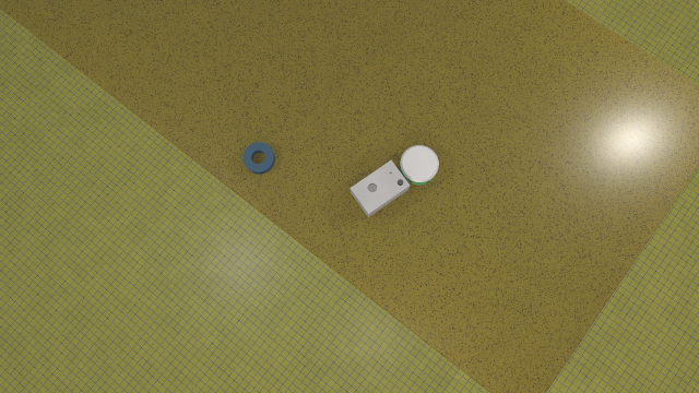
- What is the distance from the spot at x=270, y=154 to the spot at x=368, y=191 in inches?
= 10
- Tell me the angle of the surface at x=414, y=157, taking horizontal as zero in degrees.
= 0
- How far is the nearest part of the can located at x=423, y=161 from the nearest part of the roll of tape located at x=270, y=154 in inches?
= 11
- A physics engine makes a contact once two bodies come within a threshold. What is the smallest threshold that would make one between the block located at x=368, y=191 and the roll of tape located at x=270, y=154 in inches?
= 7
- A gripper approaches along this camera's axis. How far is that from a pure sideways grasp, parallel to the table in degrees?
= 79
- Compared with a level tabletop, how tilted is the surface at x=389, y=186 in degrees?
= 0
